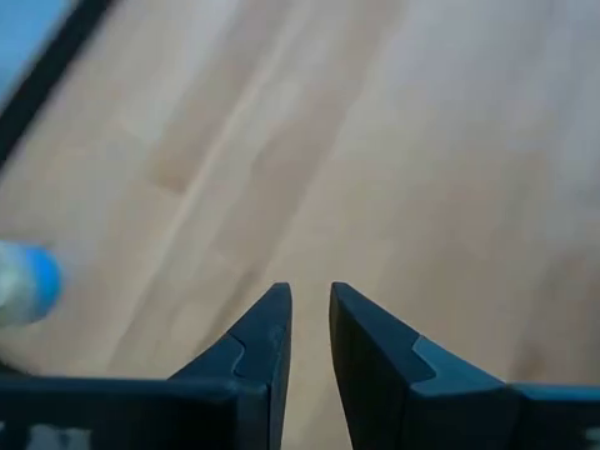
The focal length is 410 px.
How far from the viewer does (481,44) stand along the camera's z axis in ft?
1.379

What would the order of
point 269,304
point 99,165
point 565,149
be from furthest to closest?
point 565,149 → point 99,165 → point 269,304

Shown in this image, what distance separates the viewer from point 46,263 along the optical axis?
0.308m

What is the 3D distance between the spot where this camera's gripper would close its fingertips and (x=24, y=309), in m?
0.263

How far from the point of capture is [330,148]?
37.9cm

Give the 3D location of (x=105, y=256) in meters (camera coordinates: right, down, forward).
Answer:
(-0.166, 0.027, 0.334)

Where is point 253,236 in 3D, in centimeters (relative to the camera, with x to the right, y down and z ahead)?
(-4.2, 1.0, 35.6)

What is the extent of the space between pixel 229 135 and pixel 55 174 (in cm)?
15.6

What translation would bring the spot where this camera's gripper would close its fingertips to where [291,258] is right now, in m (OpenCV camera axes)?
(-0.010, 0.009, 0.249)

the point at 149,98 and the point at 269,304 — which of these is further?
the point at 149,98

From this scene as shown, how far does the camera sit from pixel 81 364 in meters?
0.318

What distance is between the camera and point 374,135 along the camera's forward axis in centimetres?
38.8

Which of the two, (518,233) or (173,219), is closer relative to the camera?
(173,219)

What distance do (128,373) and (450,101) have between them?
386mm

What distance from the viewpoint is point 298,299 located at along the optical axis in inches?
13.93

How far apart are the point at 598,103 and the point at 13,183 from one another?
22.18 inches

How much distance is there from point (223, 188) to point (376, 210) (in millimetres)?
141

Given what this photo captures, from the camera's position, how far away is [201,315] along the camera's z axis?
33.9 centimetres

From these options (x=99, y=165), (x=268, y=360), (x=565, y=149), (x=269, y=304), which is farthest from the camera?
(x=565, y=149)

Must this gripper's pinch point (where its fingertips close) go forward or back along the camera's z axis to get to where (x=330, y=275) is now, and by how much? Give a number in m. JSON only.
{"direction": "forward", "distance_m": 0.252}

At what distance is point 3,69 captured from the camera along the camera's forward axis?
0.341 metres

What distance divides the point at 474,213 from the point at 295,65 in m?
0.218

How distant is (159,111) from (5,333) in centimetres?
22.8

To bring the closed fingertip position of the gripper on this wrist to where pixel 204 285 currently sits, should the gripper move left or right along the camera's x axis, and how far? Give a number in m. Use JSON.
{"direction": "left", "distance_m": 0.084}

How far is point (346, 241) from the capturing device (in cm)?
36.8

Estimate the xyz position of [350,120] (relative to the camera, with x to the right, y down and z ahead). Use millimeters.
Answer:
(47, -98, 387)

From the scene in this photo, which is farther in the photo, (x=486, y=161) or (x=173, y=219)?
(x=486, y=161)
